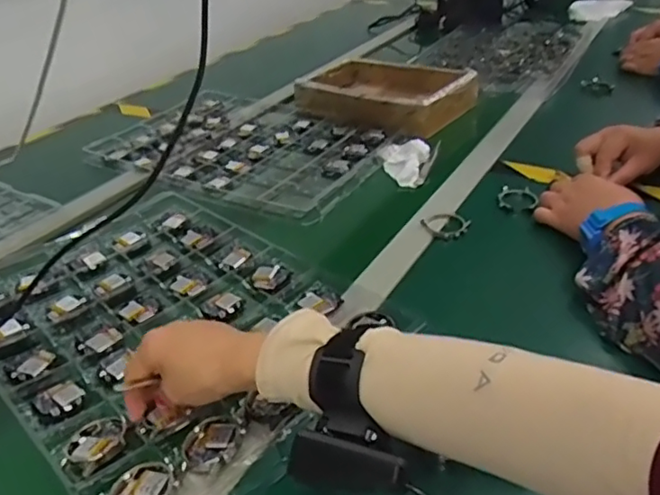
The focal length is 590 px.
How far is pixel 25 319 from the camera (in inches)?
23.34

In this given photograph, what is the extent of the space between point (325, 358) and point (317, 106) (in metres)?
0.712

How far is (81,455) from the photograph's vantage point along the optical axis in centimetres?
43.5

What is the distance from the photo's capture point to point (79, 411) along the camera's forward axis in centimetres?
48.5

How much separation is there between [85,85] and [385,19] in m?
0.834

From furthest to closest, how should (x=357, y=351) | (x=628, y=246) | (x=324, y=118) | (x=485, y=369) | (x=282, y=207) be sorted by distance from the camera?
(x=324, y=118) > (x=282, y=207) > (x=628, y=246) > (x=357, y=351) > (x=485, y=369)

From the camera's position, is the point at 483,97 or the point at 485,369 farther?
the point at 483,97

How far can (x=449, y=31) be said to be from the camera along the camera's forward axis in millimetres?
1444

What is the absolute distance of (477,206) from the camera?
28.19 inches

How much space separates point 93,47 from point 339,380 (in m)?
1.513

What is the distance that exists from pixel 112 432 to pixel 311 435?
189 mm

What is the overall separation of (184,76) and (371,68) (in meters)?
0.424

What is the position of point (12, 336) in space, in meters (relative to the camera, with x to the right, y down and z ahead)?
(-0.308, 0.086, 0.570)

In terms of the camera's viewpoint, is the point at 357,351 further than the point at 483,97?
No

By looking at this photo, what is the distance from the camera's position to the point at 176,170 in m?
0.871

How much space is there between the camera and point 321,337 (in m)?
0.361

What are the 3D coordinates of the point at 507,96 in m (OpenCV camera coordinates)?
(0.312, -0.265, 1.035)

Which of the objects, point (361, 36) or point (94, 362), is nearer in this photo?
point (94, 362)

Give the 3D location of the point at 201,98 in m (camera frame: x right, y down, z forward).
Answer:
(-0.239, -0.277, 1.092)

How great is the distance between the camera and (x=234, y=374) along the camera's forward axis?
1.317 ft

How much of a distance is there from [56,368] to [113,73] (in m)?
1.269

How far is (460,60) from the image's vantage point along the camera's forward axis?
125.7 cm

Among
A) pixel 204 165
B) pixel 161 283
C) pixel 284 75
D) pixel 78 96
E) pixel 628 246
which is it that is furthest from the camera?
pixel 78 96
